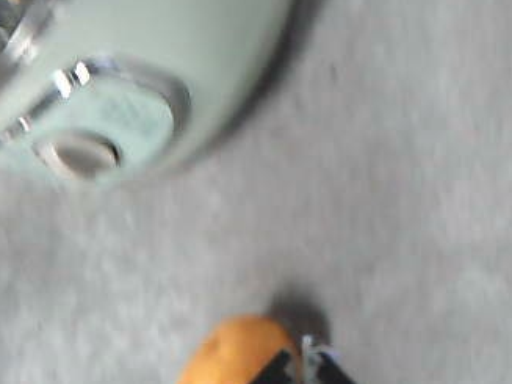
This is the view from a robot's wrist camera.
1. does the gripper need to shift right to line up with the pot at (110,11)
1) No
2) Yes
1
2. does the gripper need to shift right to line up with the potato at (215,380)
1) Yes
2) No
2
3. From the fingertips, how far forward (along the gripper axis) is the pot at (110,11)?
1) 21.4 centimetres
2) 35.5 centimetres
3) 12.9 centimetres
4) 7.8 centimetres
1
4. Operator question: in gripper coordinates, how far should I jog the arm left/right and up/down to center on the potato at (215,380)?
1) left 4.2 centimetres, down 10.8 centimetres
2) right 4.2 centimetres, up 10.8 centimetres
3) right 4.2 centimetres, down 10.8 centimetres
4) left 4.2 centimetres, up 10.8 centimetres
1
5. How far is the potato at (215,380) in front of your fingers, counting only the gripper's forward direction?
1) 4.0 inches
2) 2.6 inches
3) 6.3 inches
3
